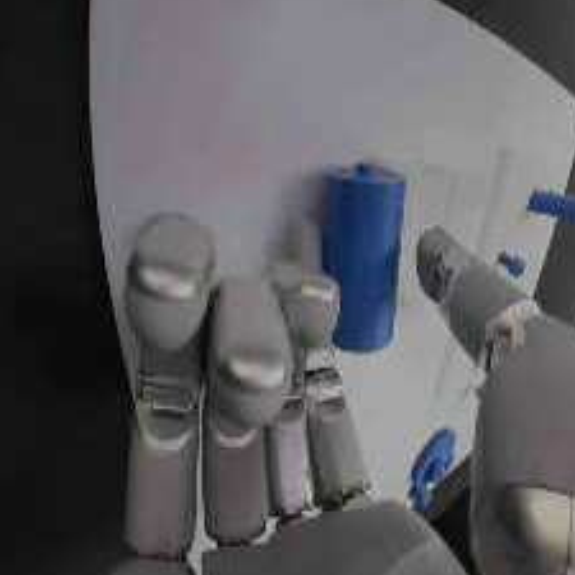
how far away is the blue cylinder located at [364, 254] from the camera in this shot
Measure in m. 0.129 m
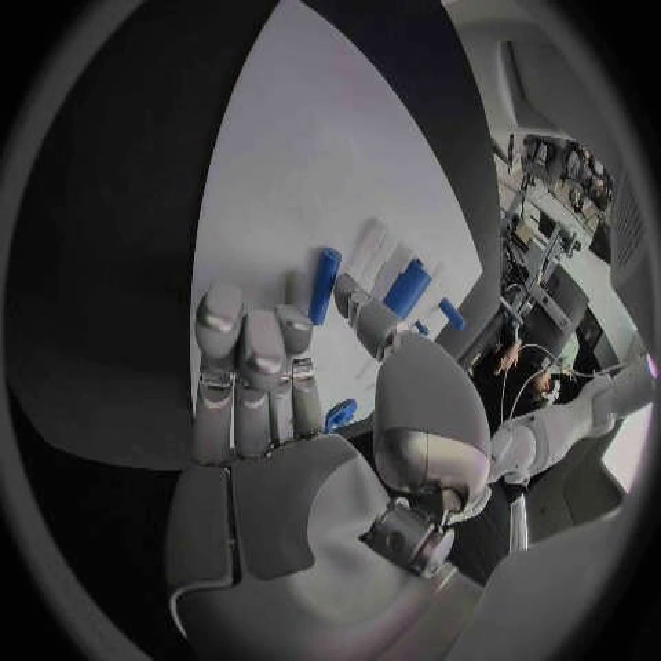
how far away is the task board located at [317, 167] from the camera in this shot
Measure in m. 0.093 m
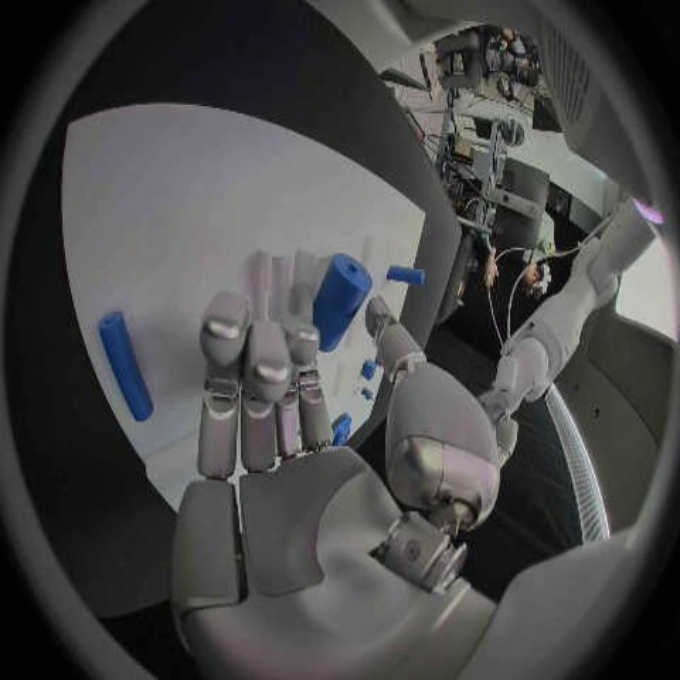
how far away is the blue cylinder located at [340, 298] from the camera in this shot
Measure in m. 0.135 m
